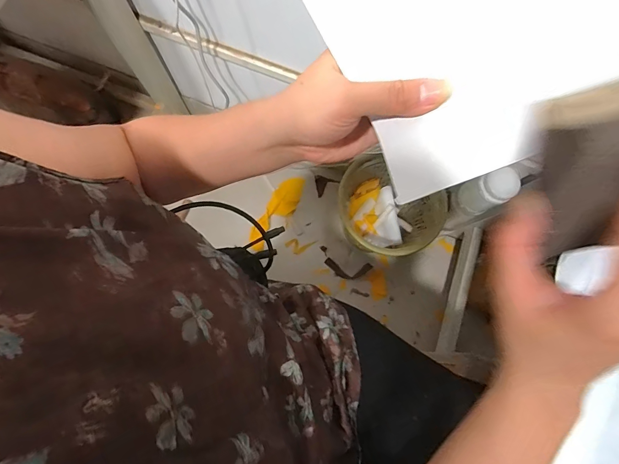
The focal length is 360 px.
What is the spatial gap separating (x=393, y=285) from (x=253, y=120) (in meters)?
0.937

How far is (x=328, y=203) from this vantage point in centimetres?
114.0

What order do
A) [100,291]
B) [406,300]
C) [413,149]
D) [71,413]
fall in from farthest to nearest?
[406,300] > [413,149] > [100,291] > [71,413]

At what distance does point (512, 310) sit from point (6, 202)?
29.1cm

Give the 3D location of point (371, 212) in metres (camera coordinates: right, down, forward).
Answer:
(0.176, -0.057, 1.016)

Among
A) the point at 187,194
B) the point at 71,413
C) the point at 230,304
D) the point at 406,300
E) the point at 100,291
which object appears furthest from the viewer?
the point at 406,300

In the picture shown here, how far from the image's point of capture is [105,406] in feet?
0.543

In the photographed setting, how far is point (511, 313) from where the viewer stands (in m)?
0.226

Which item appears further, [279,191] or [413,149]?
[279,191]

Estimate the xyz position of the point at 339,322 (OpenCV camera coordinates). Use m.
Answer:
(0.041, 0.122, 0.479)

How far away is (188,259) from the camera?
262 millimetres

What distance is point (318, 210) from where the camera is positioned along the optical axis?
1.136m

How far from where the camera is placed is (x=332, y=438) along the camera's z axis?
1.281 ft

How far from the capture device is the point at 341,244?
1104 mm

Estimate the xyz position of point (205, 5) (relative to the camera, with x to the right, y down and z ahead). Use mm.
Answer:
(-190, -415, 649)

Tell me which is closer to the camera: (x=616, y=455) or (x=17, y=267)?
(x=17, y=267)

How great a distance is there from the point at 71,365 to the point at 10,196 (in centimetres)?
9.3

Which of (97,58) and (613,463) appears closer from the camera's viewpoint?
(613,463)

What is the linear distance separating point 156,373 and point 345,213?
28.71 inches

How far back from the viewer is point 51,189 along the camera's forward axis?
0.199 metres

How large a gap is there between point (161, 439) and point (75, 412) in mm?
51

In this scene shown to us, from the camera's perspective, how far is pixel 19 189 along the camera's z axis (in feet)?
0.610

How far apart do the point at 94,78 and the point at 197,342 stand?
48.30 inches
